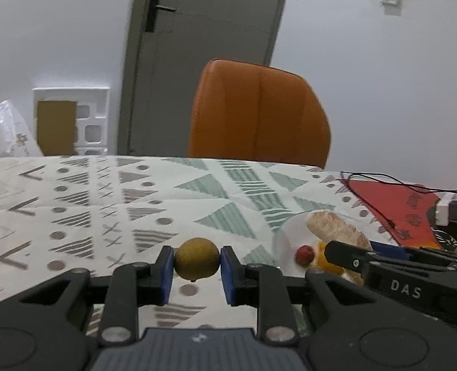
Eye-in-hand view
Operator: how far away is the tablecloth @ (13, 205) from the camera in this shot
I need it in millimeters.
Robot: 275
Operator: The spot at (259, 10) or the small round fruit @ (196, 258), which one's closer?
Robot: small round fruit @ (196, 258)
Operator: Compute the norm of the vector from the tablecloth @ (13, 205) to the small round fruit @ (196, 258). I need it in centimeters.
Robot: 28.8
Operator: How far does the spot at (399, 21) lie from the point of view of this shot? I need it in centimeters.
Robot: 79.4
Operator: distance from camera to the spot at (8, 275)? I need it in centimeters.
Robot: 19.6
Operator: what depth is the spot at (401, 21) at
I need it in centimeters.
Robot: 78.3
